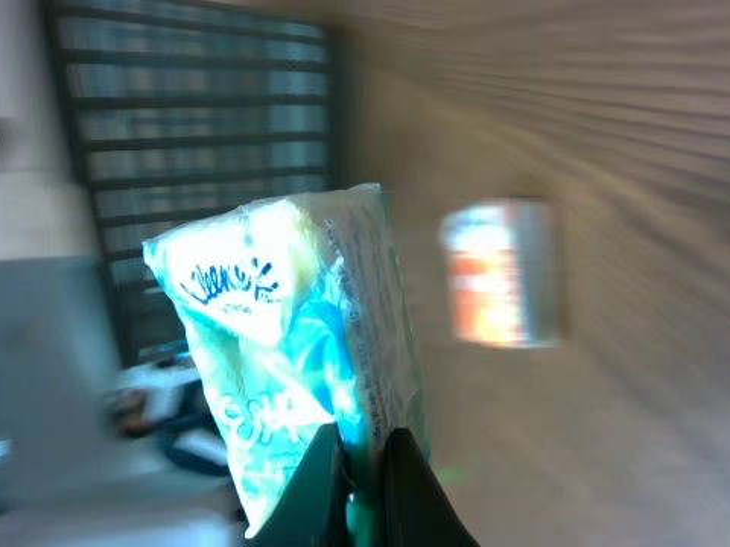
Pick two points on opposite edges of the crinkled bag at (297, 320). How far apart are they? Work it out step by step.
Real size ≈ 5.3 cm
Endpoints: (253, 202), (360, 487)
Size in pixels = √((360 - 253)² + (487 - 202)²) = 304 px
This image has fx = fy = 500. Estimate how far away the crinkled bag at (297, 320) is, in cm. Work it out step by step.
Depth = focal length × real size / size in pixels = 500 × 5.3 / 304 = 8.7 cm
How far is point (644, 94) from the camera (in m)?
0.192
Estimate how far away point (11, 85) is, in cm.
78.9
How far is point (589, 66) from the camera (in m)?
0.217
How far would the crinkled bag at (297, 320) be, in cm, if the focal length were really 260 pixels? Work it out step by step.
Depth = focal length × real size / size in pixels = 260 × 5.3 / 304 = 4.5 cm
